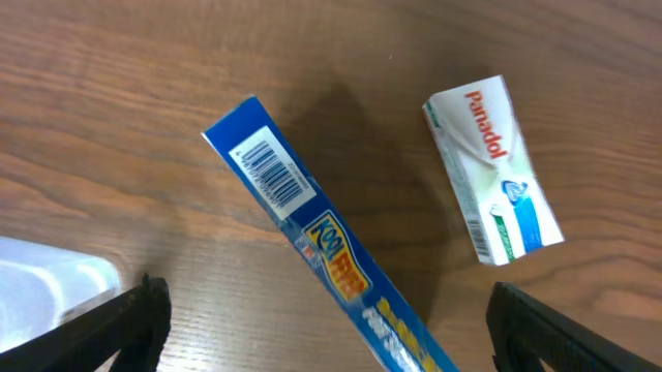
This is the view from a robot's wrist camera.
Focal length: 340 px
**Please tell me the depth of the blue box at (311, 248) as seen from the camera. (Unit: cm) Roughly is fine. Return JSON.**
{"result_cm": 13}

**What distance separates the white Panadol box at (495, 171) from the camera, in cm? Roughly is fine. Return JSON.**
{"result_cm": 22}

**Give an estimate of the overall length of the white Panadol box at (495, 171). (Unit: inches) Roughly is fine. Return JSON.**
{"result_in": 5}

